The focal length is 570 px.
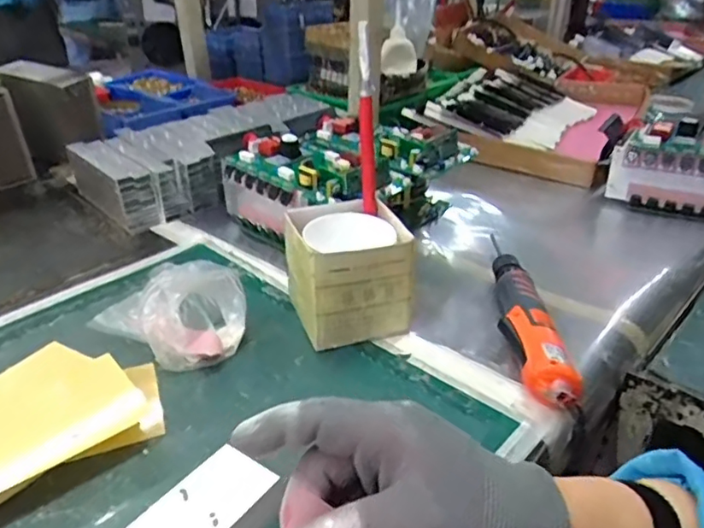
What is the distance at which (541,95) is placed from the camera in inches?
46.73

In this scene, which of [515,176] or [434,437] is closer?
[434,437]

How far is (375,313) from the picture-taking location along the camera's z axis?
22.13 inches

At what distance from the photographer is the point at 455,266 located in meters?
0.722

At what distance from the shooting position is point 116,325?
0.572 meters

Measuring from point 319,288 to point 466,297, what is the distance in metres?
0.210

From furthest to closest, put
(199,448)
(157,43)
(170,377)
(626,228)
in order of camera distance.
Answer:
1. (157,43)
2. (626,228)
3. (170,377)
4. (199,448)

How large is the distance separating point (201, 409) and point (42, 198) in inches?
23.35

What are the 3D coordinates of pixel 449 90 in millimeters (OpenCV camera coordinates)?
(208, -368, 1208)

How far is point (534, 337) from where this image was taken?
1.688ft

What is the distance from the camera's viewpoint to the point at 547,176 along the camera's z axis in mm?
954

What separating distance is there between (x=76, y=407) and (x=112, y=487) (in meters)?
0.075

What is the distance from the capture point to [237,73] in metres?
1.279

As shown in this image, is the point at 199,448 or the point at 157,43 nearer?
the point at 199,448

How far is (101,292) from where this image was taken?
2.161ft

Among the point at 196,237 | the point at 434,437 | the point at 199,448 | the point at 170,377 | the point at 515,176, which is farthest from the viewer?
the point at 515,176

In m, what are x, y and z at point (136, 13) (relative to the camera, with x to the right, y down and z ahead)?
(-0.523, -0.608, 1.378)

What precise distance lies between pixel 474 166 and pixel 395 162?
325mm

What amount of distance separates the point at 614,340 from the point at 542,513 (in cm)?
36.4

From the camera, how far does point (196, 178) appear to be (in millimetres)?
809

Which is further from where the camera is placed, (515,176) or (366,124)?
(515,176)

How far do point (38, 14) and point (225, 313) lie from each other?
1260 millimetres

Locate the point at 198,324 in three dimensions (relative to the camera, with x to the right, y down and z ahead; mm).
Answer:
(-161, 63, 595)
